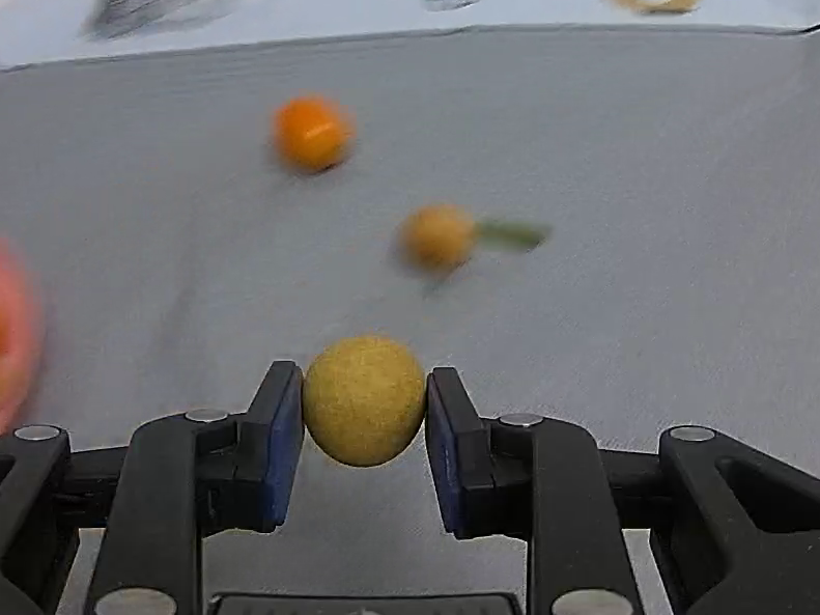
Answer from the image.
(1) Would a line sliding down from the top of the photo reach the orange seen at 312,128 before the round yellow-green fruit seen at 364,385?
1) yes
2) no
Solution: 1) yes
(2) With +z pointing forward from the camera, does the round yellow-green fruit seen at 364,385 have the lesser z coordinate compared with the orange seen at 312,128?
1) yes
2) no
Solution: 1) yes
(3) Which has less clearance from the photo's bottom edge, the orange seen at 312,128 or the round yellow-green fruit seen at 364,385?
1) the round yellow-green fruit
2) the orange
Solution: 1) the round yellow-green fruit
(4) After exchanging the positions of the round yellow-green fruit seen at 364,385 and the orange seen at 312,128, would the camera see the orange seen at 312,128 as the nearer of the two?
1) no
2) yes
Solution: 2) yes
